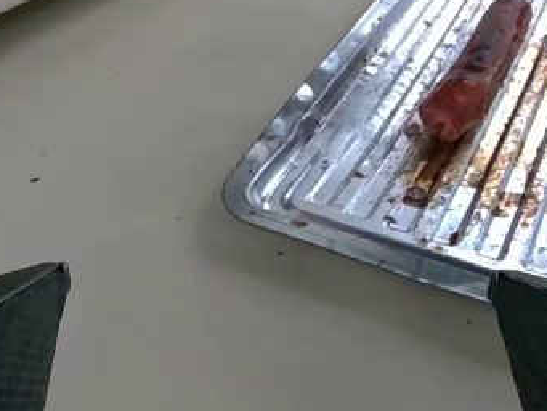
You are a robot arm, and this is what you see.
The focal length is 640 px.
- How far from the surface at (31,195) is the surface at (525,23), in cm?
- 20.1 cm
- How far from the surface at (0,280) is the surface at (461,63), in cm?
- 19.1 cm
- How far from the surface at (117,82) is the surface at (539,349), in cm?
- 20.9 cm
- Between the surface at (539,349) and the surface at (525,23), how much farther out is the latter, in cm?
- 17.4 cm
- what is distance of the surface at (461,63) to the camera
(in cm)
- 23.3 cm
